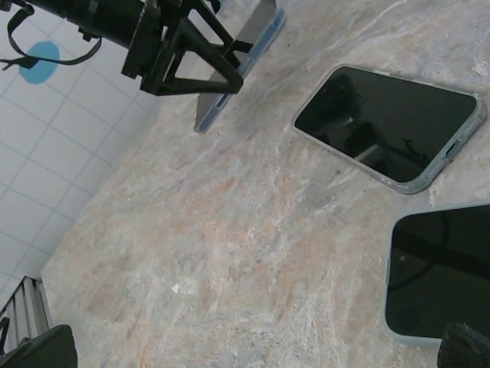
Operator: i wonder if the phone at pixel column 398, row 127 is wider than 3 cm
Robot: Yes.
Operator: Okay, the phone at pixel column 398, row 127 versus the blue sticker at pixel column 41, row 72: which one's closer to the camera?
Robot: The phone.
